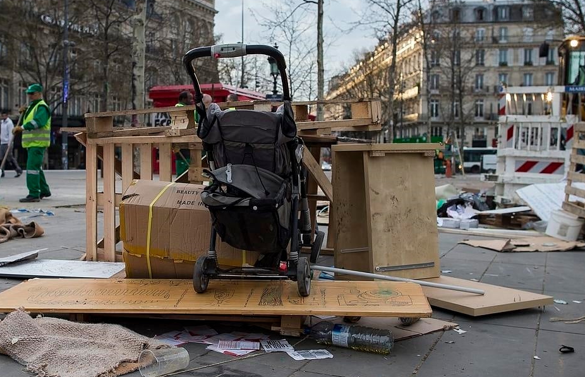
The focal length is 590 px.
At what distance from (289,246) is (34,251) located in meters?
3.14

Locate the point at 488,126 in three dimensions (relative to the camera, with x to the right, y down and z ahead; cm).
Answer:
(2629, -838, 8081)

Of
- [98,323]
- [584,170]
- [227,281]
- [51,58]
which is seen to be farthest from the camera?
[51,58]

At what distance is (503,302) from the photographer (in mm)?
4327

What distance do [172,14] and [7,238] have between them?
31664 millimetres

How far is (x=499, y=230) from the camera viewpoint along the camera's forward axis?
893cm

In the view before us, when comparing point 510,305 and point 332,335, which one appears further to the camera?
point 510,305

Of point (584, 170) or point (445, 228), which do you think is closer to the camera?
point (445, 228)

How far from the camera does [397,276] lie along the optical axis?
15.5 ft

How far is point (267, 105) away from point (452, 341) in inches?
84.3

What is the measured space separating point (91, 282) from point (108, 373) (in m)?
1.32

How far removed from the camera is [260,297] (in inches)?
148

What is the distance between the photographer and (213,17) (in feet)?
206

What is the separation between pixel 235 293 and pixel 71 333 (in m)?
1.03

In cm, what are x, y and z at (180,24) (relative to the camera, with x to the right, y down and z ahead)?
(-732, -1078, 3826)

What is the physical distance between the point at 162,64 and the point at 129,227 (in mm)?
33047

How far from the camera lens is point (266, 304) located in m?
3.57

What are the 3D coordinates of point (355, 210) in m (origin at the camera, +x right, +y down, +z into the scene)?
(0.55, 0.19, 5.23)

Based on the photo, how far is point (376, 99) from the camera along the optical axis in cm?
447

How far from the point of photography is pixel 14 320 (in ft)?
10.8

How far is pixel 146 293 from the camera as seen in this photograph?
3.80 metres

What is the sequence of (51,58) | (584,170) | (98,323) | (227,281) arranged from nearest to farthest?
(98,323), (227,281), (584,170), (51,58)
